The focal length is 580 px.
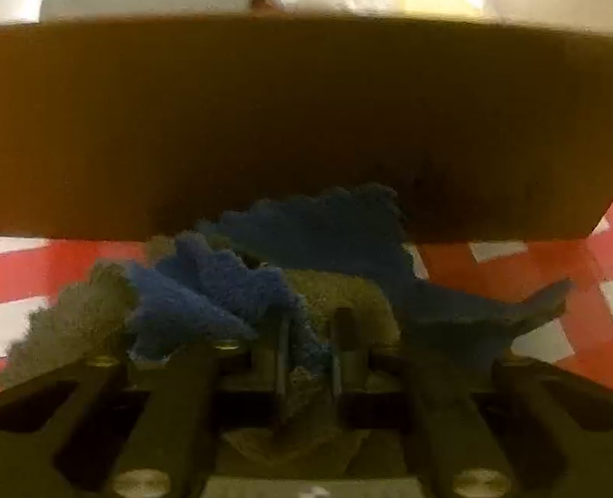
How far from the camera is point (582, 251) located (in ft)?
0.857

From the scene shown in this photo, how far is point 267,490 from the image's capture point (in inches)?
2.52

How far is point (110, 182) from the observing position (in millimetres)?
222

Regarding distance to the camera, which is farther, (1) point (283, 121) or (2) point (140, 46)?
(1) point (283, 121)

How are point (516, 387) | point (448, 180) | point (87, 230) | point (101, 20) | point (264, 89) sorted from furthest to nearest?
point (87, 230), point (448, 180), point (264, 89), point (101, 20), point (516, 387)

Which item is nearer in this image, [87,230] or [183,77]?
[183,77]

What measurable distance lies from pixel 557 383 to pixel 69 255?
22.4cm

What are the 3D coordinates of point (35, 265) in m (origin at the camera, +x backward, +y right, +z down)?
(-0.249, -0.125, 0.010)

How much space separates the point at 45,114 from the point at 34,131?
0.036 feet

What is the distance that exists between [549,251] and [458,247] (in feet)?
0.152

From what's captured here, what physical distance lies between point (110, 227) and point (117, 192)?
0.090 ft

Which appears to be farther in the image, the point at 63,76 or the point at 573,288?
the point at 573,288

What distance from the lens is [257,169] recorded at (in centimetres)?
21.7

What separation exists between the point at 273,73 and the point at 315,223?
0.065m

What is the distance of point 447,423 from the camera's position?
0.253ft

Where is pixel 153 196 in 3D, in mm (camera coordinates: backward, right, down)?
(-229, -62, -21)

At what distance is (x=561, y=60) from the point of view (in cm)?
17.2

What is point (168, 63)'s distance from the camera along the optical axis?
173 mm

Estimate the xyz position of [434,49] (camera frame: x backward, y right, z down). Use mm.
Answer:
(-170, 40, -62)

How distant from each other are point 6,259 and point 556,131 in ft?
0.809

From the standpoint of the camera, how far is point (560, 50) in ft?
0.554

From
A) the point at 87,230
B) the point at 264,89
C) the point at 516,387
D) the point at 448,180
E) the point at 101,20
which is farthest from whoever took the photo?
the point at 87,230

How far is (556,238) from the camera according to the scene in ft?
0.863
